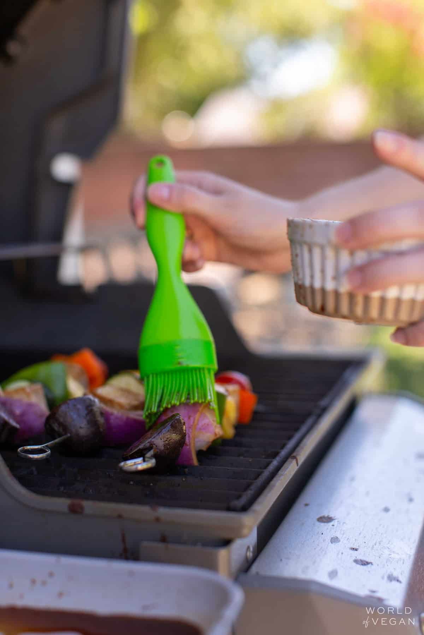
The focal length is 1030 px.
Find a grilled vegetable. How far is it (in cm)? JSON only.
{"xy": [195, 429], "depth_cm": 66.6}
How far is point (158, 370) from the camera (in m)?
0.68
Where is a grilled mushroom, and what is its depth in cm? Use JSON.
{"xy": [161, 442], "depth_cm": 62.0}
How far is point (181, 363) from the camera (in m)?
0.68
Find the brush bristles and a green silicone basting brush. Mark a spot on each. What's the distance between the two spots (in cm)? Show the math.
Brush bristles: pixel (177, 390), depth ≈ 67.6 cm
Green silicone basting brush: pixel (173, 318), depth ≈ 69.0 cm
Gap in the image plane ≈ 4.7 cm
Depth gap = 69.0 - 67.6 = 1.4 cm
Distance = √(gap in the image plane² + depth gap²) = √(4.7² + 1.4²) = 4.9 cm
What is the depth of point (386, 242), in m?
0.54
